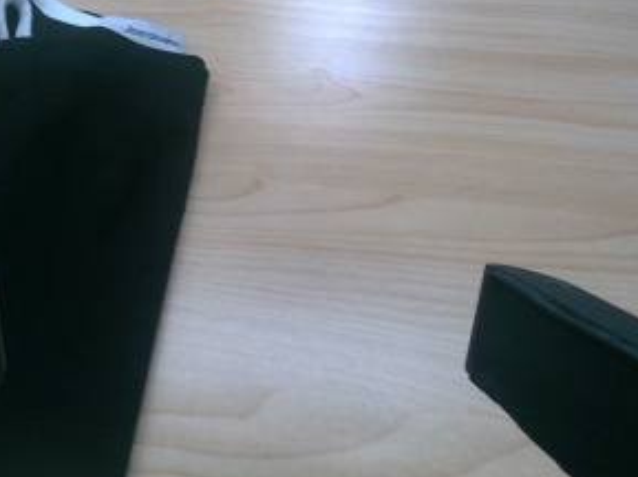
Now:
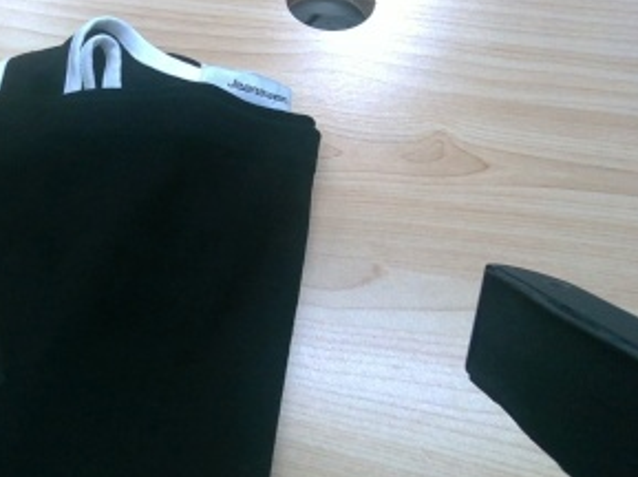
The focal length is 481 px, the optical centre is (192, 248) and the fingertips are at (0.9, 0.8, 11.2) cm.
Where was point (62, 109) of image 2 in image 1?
out of view
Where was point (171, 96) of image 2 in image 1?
[72, 40]
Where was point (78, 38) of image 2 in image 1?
out of view
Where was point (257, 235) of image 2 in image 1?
[147, 154]
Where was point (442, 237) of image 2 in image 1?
[316, 154]
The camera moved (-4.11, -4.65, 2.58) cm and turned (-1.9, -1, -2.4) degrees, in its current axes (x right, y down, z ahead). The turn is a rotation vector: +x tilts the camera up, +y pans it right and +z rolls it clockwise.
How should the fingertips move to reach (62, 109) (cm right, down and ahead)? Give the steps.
Same point in image 1: out of view, so can't triangulate
Depth by eye ≈ 20.6 cm
Right of the camera = (x − centre x) × depth / focal length = (62 − 192) × 20.6 / 481 = -5.6 cm
Down from the camera = (y − centre y) × depth / focal length = (109 − 248) × 20.6 / 481 = -6.0 cm
Offset = (right, down, depth) − fingertips = (-5.6, -6.0, 20.6) − (0.9, 0.8, 11.2) = (-6.5, -6.8, 9.4) cm
Between the fingers? no
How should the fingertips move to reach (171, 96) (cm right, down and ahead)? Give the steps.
Same point in image 1: (72, 40)
Lens distortion: small
Without the rotation = (72, 40) rotated by (1.9, 1, 2.4) degrees = (88, 17)
Shift in x = 88 − 171 = -83 px
Pixels from centre = 88 − 192 = -104 px
Depth = (focal length × move right − pixels from centre × move ahead) / shift = (481 × (-4.11) − (-104) × 2.58) / (-83) = (-1976.91 − (-268.32)) / (-83) = -1708.59 / (-83) = 20.6 cm
Right of the camera = (x − centre x) × depth / focal length = (171 − 192) × 20.6 / 481 = -0.9 cm
Down from the camera = (y − centre y) × depth / focal length = (96 − 248) × 20.6 / 481 = -6.5 cm
Offset = (right, down, depth) − fingertips = (-0.9, -6.5, 20.6) − (0.9, 0.8, 11.2) = (-1.8, -7.3, 9.4) cm
Between the fingers? no
